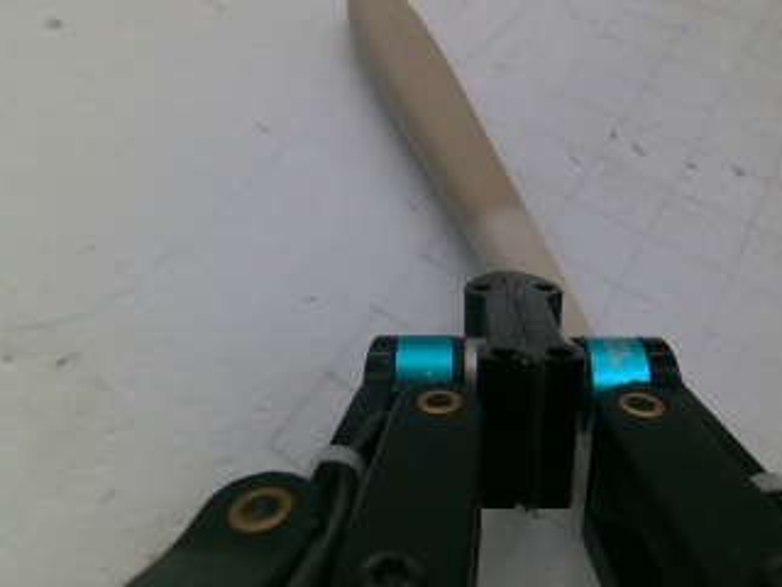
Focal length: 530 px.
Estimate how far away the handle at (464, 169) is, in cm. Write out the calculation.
Actual size ≈ 1.9 cm
Endpoints: (433, 187), (494, 152)
Apparent size = √((494 − 433)² + (187 − 152)²) = 70 px
Depth = focal length × actual size / apparent size = 530 × 1.9 / 70 = 14.4 cm
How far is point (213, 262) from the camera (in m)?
0.138
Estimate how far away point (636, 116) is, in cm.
17.1
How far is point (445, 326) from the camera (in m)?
0.128
